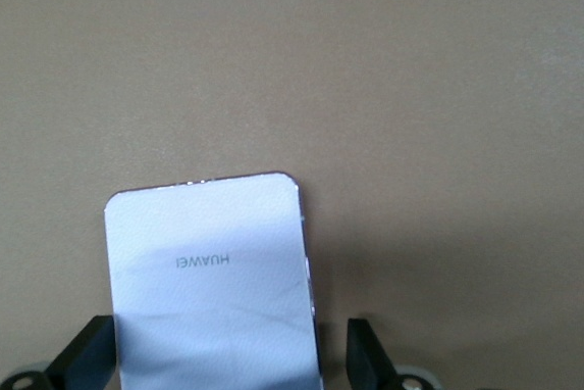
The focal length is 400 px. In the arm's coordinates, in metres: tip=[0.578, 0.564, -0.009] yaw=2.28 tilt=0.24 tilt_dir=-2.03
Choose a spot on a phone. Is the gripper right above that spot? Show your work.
Phone: at (209, 295)
Where the gripper would land: (234, 328)
Gap right in the image ≈ -0.005 m
Gap up in the image ≈ 0.017 m
Image right, in the arm's axes = (cos(yaw), sin(yaw)) = (cos(2.28), sin(2.28)) = (-0.651, 0.759)
Image up, in the arm's axes = (-sin(yaw), cos(yaw)) = (-0.759, -0.651)
Move = gap right × image right + gap up × image up = -0.005 × (-0.651, 0.759) + 0.017 × (-0.759, -0.651) = (-0.010, -0.015) m
Target = tip + move = (0.578, 0.564) + (-0.010, -0.015) = (0.568, 0.549) m
Distance to move = √((-0.010)² + (-0.015)²) = 0.018 m
Lined up (within 0.02 m)? 0.018 < 0.02, so yes
